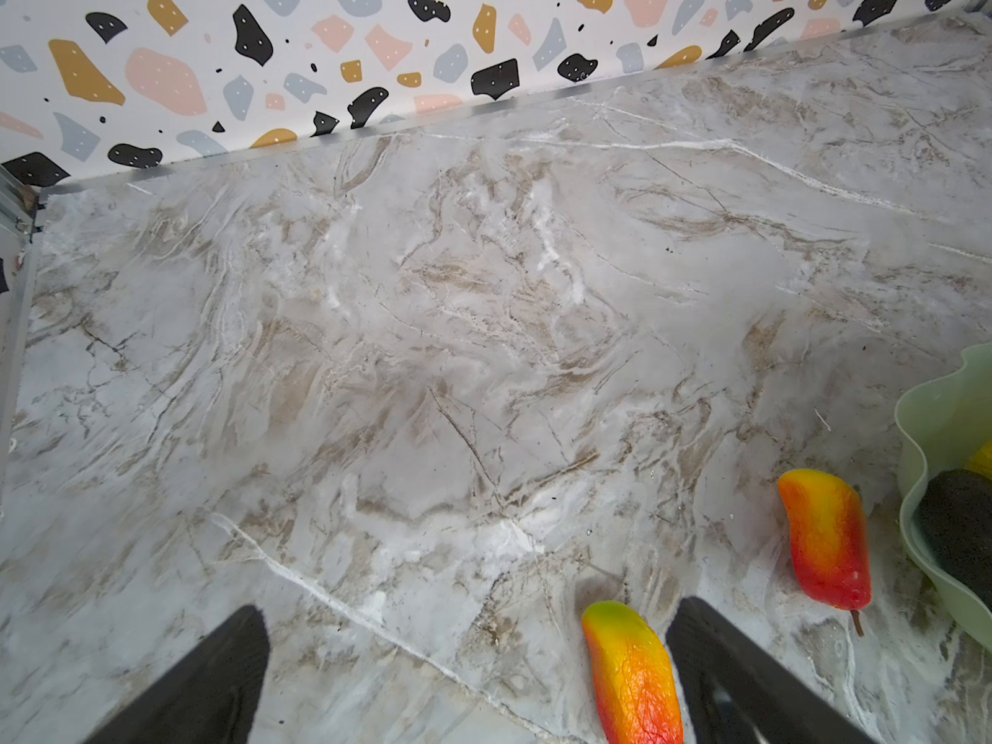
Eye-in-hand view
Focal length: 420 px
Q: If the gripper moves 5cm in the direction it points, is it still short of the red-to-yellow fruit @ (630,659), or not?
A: yes
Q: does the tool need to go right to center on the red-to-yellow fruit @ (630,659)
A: yes
